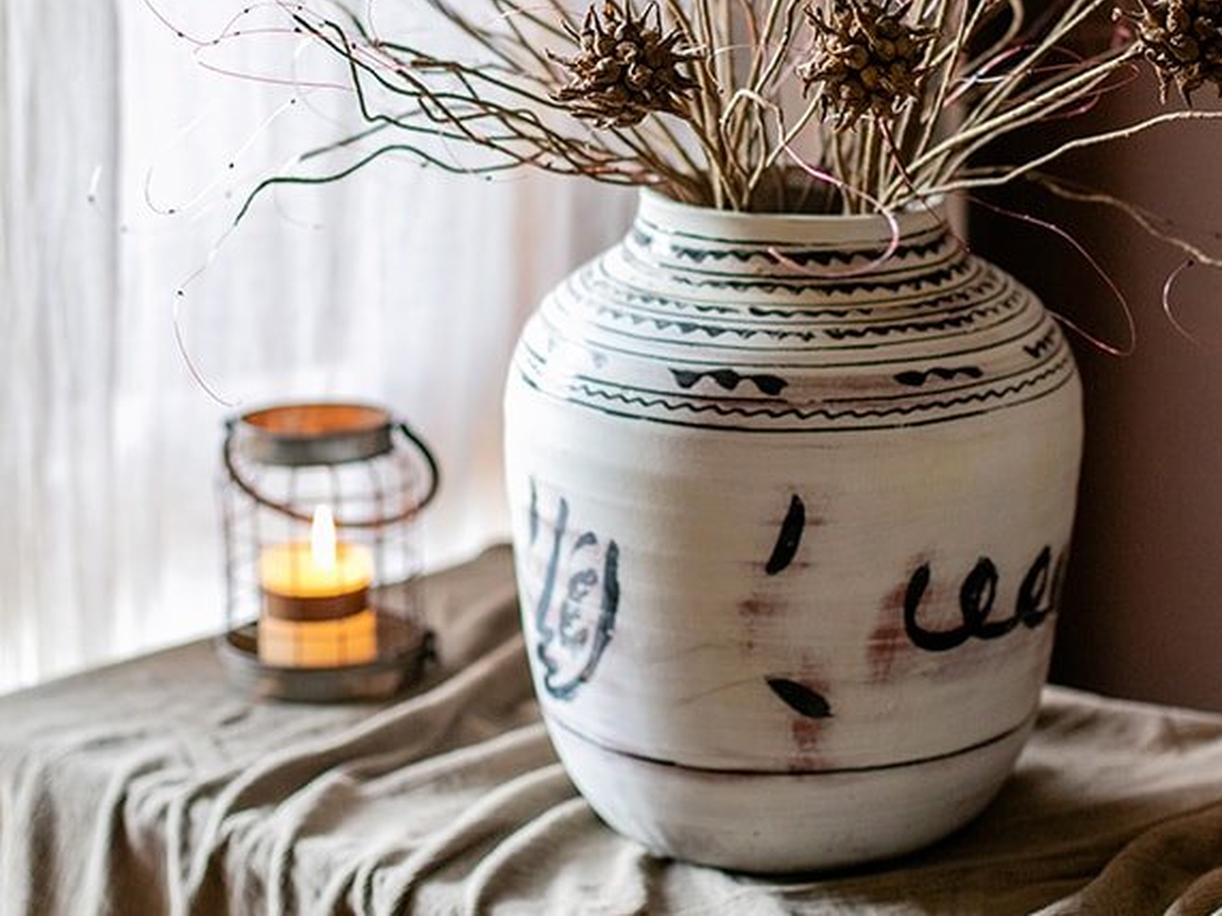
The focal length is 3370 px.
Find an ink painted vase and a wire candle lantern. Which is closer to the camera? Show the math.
Ink painted vase: at (790, 529), depth ≈ 165.4 cm
Wire candle lantern: at (324, 551), depth ≈ 198.6 cm
Compare the depths: 165.4 < 198.6
Closer to the camera: ink painted vase
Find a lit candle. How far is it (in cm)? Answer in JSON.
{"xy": [317, 600], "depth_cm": 197.2}
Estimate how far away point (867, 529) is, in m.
1.658
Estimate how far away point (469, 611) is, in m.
2.076
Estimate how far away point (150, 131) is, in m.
1.972
